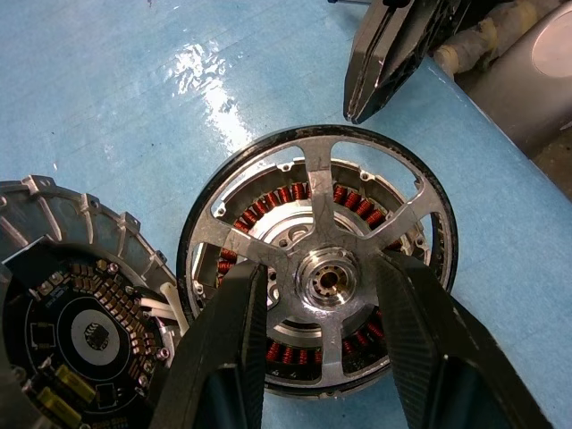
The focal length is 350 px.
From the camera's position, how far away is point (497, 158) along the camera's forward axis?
17.3cm

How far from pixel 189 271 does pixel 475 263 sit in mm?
129

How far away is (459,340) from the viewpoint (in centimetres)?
6.2

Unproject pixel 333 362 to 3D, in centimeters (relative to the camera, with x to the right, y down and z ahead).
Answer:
(1.4, 4.3, 10.2)

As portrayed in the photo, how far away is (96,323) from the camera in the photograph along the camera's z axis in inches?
3.90

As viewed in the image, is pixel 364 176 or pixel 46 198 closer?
pixel 46 198

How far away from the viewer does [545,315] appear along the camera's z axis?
0.485 feet

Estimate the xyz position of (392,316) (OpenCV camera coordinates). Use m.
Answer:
(0.025, 0.023, 0.081)

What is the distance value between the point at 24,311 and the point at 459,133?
19.2 cm

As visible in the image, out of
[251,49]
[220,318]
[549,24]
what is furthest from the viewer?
[549,24]

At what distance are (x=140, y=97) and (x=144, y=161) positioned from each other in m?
0.052

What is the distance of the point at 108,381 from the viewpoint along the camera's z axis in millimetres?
94

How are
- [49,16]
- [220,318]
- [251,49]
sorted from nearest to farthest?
[220,318] → [251,49] → [49,16]

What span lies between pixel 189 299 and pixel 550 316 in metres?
0.149

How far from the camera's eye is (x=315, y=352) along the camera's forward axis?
0.355 feet

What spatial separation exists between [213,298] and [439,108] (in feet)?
0.544

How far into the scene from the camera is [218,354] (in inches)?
2.41

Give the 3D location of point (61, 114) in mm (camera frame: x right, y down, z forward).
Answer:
(-161, -72, 249)

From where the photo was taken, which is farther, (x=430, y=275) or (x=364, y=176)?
(x=364, y=176)

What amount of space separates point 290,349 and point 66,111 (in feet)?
0.795

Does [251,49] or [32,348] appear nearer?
[32,348]

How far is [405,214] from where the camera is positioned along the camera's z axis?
3.76 inches

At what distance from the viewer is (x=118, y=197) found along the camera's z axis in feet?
0.696
